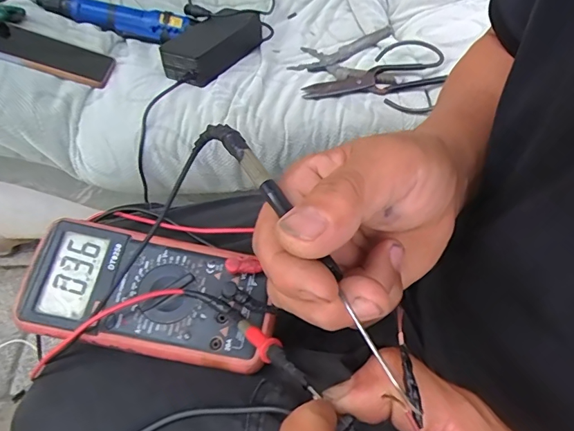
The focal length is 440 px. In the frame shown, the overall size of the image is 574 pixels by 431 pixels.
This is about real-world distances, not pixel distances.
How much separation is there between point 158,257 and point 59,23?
0.532m

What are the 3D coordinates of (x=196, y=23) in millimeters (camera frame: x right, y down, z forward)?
(-150, -317, 717)

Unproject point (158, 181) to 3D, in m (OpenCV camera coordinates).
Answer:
(-0.176, -0.047, 0.606)

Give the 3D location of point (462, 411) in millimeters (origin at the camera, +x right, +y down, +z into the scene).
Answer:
(71, 80, 178)

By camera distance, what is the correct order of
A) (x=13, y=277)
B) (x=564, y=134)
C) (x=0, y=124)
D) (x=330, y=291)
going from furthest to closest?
(x=13, y=277) → (x=0, y=124) → (x=564, y=134) → (x=330, y=291)

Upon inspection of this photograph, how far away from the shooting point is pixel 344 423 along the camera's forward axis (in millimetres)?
186

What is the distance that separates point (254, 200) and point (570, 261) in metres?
0.277

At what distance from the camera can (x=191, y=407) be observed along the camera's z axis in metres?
0.300

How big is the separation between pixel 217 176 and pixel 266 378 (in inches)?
14.13

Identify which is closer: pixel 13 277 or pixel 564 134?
pixel 564 134

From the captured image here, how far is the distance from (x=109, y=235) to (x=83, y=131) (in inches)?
12.14

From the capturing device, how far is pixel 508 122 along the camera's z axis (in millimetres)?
264

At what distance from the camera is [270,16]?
761 mm

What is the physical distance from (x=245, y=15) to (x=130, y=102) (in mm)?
249

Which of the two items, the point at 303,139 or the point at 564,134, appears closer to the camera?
the point at 564,134

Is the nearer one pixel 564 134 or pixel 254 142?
pixel 564 134

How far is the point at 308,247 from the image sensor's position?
173 millimetres

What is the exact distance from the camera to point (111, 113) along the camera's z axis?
598mm

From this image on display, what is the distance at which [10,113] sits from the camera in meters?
0.560

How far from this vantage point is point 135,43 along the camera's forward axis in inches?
27.96

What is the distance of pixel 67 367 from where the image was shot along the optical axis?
1.073 feet

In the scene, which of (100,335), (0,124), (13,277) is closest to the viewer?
(100,335)

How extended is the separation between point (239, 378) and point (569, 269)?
0.750 feet
